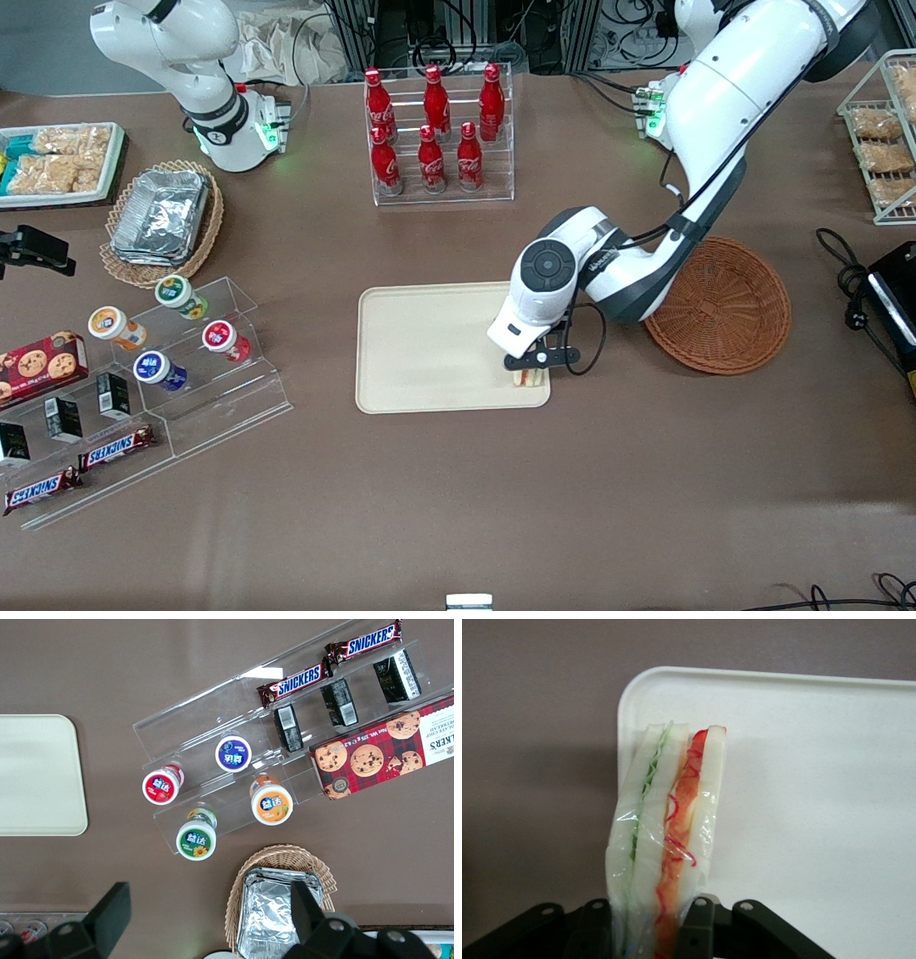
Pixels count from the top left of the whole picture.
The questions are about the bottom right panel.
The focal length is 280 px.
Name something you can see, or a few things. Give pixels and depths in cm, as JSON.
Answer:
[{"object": "tray", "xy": [817, 796], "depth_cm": 21.8}, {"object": "wrapped sandwich", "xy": [668, 832], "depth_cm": 12.3}]

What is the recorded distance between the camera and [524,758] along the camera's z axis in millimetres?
218

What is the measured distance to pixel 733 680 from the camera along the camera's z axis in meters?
0.200

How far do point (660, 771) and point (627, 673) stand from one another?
0.335ft

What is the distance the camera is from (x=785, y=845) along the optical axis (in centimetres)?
22.8

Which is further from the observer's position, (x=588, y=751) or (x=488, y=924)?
(x=488, y=924)

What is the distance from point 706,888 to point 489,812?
195 millimetres

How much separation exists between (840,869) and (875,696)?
139 mm

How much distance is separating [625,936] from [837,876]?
0.647ft

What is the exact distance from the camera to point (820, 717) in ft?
0.671

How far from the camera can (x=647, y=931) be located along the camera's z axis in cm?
10.6

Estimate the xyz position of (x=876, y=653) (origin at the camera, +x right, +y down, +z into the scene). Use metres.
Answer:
(0.132, -0.099, 0.195)

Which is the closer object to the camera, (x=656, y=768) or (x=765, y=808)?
(x=656, y=768)

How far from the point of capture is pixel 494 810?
9.01 inches

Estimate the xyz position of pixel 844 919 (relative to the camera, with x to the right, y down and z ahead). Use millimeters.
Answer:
(137, 113, 244)

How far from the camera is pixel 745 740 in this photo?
209mm

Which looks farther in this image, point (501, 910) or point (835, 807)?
point (501, 910)

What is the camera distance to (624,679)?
0.203 meters
